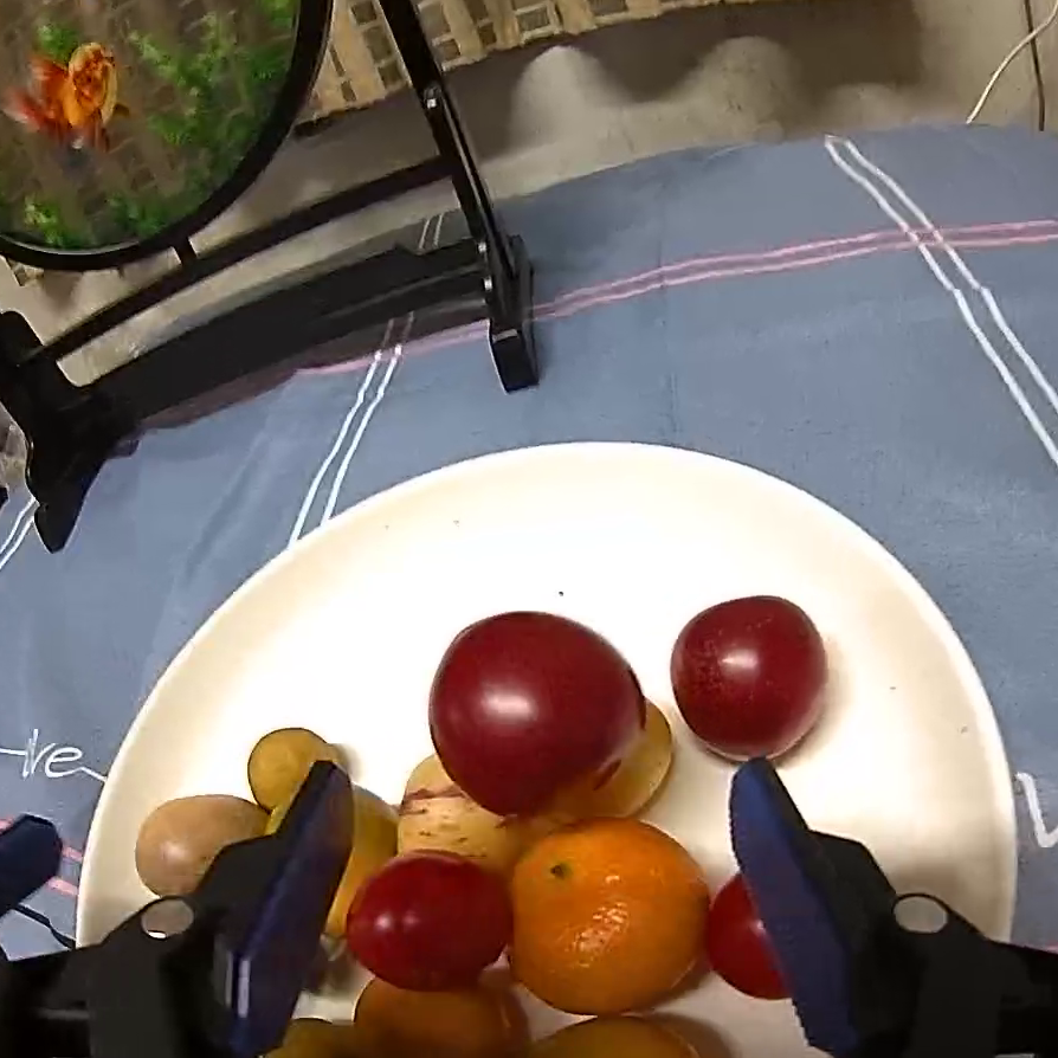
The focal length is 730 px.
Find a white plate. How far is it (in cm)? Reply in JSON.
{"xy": [615, 527], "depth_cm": 23.1}
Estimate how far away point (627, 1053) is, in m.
0.11
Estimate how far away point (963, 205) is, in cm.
31.0
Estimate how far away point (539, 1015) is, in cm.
14.3
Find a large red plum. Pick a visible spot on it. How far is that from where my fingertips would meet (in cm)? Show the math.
Where the fingertips would meet: pixel (551, 788), depth ≈ 12.9 cm
Large red plum: pixel (533, 710), depth ≈ 12.8 cm
Forward = object depth - fingertip depth = 12.8 - 12.9 = -0.1 cm
Right of the fingertips ≈ -0.3 cm
Down from the fingertips ≈ -1.5 cm
Total distance = √(forward² + right² + down²) = √((-0.1)² + (-0.3)² + (-1.5)²) = 1.5 cm
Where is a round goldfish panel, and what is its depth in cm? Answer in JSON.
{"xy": [107, 42], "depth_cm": 25.2}
